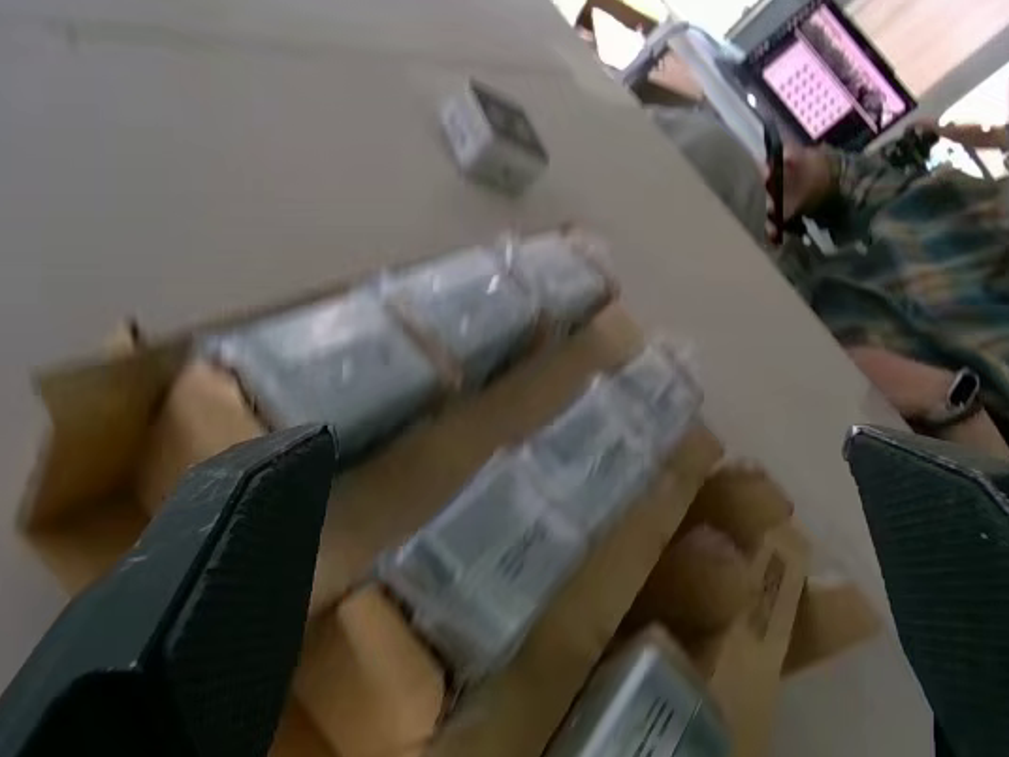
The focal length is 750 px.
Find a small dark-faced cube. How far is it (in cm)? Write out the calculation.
Pixel: (492, 134)
Edges: (447, 96), (532, 181)
Size in the image = sqrt((532 - 447)**2 + (181 - 96)**2) = 120 px
Real size ~ 5.7 cm
Distance = focal length * real size / size in the image = 750 * 5.7 / 120 = 35.6 cm
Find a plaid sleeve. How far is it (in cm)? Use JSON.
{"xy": [945, 302], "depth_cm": 89.2}
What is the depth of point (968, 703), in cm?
7.5
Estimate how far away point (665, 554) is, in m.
0.211
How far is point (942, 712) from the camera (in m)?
0.080
